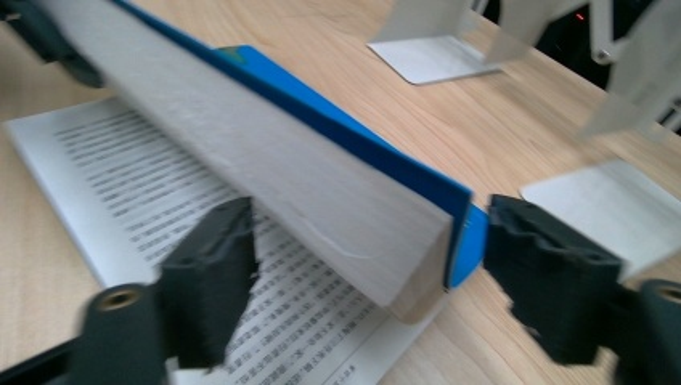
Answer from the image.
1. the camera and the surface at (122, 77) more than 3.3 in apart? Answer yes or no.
yes
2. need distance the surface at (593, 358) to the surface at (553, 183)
23.0 cm
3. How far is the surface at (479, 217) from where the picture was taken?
22.8 cm
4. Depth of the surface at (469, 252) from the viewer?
20.3 cm
